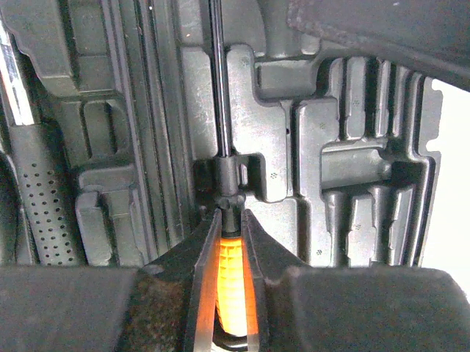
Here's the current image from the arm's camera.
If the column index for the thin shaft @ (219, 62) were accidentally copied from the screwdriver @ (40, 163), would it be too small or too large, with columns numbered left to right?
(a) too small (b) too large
a

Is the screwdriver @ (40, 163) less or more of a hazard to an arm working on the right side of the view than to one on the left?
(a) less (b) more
a

